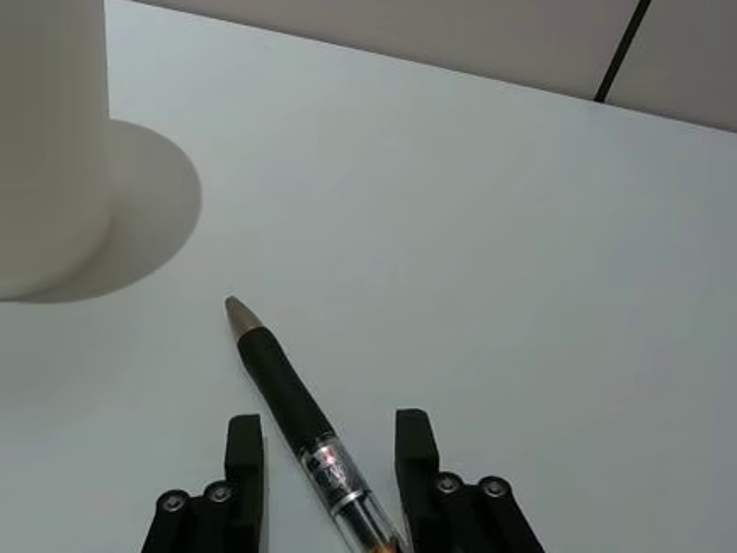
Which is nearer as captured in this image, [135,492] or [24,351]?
[135,492]

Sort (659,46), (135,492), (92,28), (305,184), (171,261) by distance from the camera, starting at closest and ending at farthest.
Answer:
1. (92,28)
2. (135,492)
3. (171,261)
4. (305,184)
5. (659,46)

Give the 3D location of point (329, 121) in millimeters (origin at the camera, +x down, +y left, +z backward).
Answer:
(-65, 17, -279)

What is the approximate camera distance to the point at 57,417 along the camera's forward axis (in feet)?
0.631

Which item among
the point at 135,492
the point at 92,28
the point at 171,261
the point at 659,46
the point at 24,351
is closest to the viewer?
the point at 92,28

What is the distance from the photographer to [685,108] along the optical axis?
0.312 meters

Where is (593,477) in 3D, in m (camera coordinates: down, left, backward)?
(0.060, -0.066, -0.208)

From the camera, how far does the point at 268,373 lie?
0.634 ft

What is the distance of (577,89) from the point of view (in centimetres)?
31.3

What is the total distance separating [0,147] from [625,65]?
0.847ft

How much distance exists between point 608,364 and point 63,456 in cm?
17.3

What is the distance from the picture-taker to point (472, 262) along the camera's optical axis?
0.811 feet

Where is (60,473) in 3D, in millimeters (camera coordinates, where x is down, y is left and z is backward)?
(55, 86, -183)

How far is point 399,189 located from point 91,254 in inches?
4.62

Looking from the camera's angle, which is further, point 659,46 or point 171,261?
point 659,46

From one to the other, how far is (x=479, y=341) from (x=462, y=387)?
1.9cm

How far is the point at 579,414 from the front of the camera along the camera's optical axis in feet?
0.718

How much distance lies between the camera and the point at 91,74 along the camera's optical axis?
0.543ft

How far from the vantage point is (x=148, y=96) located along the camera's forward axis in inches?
10.89

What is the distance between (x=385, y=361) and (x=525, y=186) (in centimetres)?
10.1

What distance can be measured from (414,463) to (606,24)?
218mm

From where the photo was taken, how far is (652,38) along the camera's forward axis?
290 millimetres

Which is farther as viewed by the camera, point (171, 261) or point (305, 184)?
point (305, 184)
